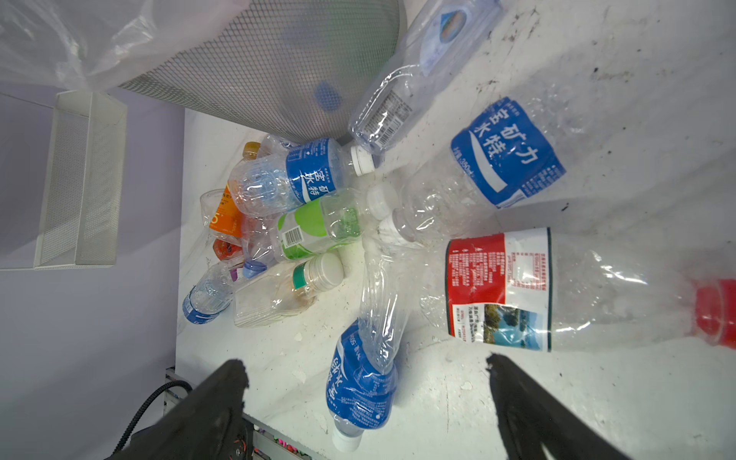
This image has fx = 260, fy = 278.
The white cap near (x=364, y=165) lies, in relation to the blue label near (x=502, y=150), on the left side of it in the image.
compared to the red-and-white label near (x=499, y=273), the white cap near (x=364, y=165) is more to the left in this shot.
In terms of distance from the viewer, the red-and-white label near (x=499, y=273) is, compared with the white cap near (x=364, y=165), closer.
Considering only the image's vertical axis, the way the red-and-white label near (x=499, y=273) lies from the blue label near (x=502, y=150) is down.
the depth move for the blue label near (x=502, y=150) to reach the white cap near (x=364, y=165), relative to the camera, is farther
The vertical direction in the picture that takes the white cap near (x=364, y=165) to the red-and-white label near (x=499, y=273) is down.
